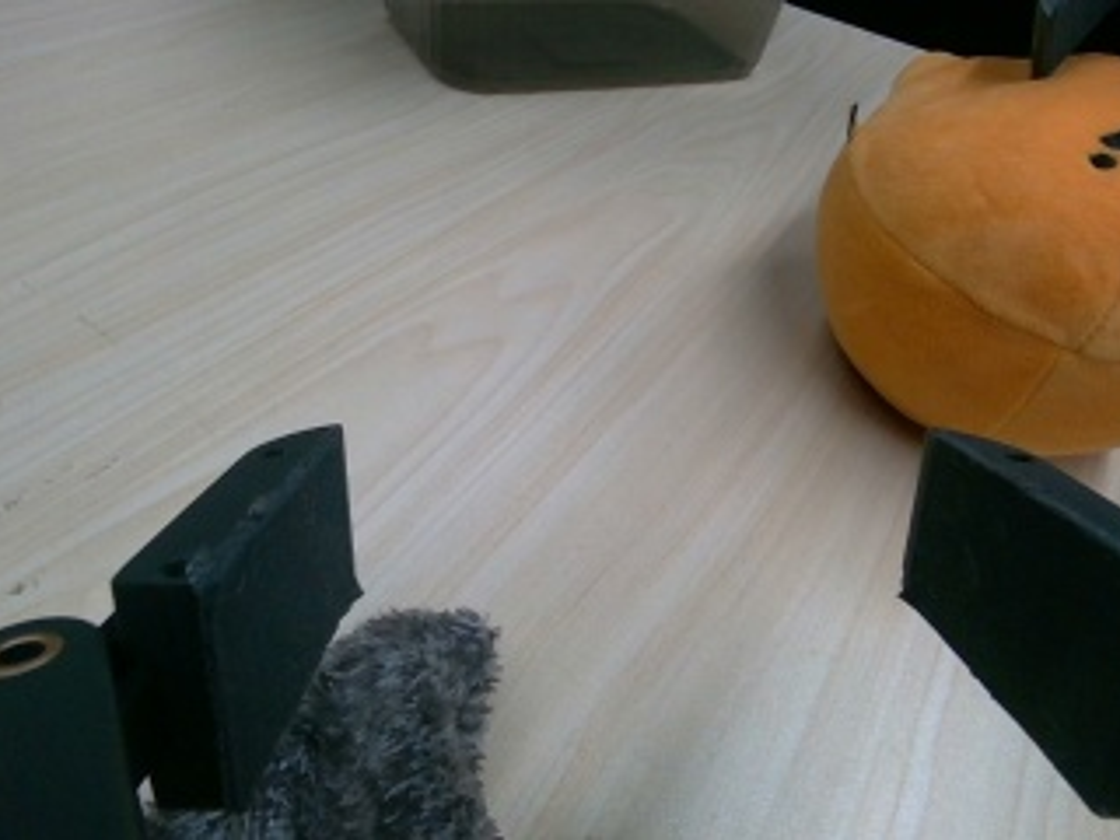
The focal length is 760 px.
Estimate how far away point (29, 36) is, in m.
0.35
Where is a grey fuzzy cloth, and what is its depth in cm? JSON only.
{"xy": [376, 764], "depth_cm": 11.2}
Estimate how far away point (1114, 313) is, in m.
0.18
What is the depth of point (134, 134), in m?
0.31
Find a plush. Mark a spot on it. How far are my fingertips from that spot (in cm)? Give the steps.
Where the fingertips would meet: at (628, 470), depth ≈ 11.4 cm
Plush: at (1062, 225), depth ≈ 18.0 cm
Forward = object depth - fingertip depth = 18.0 - 11.4 = 6.6 cm
Right of the fingertips ≈ 10.9 cm
Down from the fingertips ≈ -5.4 cm
Total distance = √(forward² + right² + down²) = √(6.6² + 10.9² + (-5.4)²) = 13.8 cm
